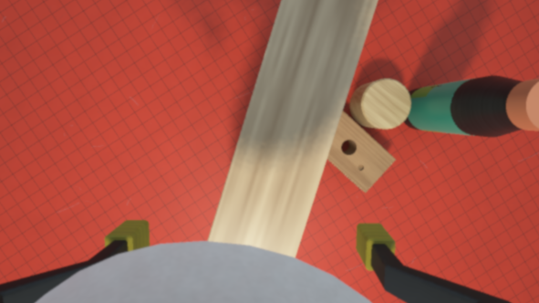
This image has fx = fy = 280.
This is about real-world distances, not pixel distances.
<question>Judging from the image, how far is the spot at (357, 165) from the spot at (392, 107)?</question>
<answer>62 millimeters.</answer>
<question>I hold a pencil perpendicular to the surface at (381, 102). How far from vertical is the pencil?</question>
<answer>0 deg.</answer>
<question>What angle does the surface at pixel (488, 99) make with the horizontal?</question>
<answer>73 deg.</answer>
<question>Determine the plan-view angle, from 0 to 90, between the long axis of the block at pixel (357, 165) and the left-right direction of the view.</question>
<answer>42 deg.</answer>
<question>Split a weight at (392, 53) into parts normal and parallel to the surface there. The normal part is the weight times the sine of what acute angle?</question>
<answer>90 deg.</answer>
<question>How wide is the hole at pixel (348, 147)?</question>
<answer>15 millimeters.</answer>
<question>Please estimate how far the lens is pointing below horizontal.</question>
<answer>83 deg.</answer>
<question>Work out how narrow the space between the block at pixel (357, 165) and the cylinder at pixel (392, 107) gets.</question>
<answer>5 millimeters.</answer>
